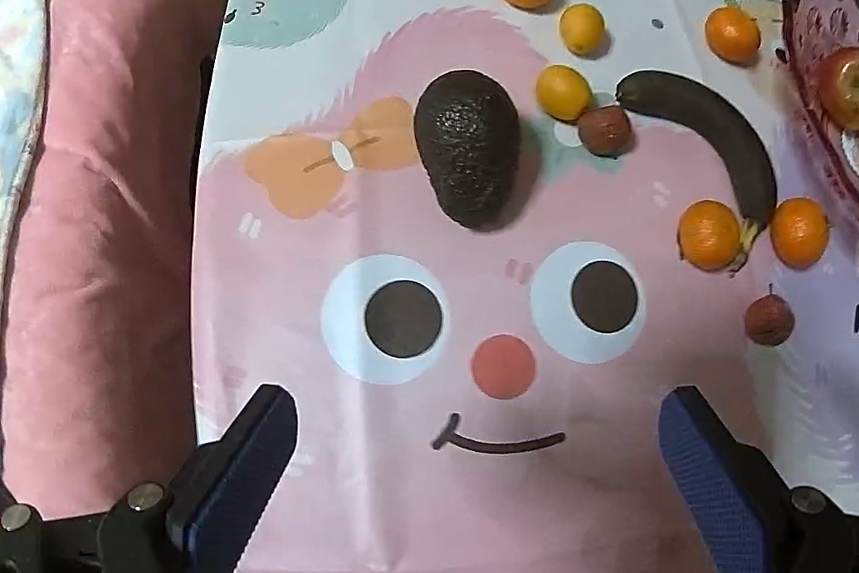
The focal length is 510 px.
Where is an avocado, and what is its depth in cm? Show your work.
Position in the image: (467, 125)
Edges: (453, 71), (491, 224)
Size in the image = sqrt((491 - 453)**2 + (224 - 71)**2) = 158 px
True size ~ 8.3 cm
Depth = focal length * true size / size in the image = 510 * 8.3 / 158 = 26.8 cm
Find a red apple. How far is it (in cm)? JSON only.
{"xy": [850, 80], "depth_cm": 30.4}
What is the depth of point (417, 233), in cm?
28.1
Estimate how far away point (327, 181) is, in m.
0.283
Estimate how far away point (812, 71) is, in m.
0.336
